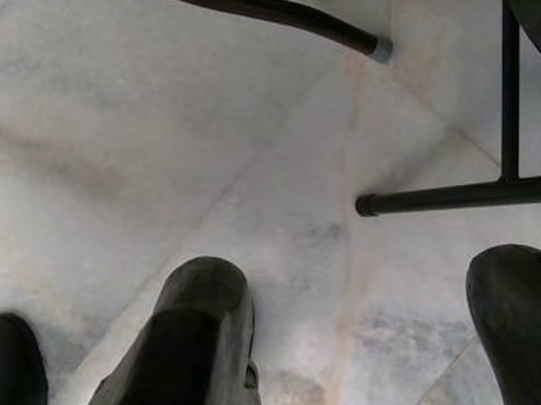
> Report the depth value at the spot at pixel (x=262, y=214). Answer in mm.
622 millimetres from the camera.
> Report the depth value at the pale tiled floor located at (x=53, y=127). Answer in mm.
633 millimetres from the camera.
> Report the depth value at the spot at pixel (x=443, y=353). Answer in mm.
607 millimetres from the camera.
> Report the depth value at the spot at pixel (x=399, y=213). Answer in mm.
566 millimetres from the camera.
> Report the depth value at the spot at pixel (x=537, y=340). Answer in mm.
75 millimetres from the camera.
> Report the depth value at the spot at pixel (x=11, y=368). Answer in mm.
577 millimetres from the camera.
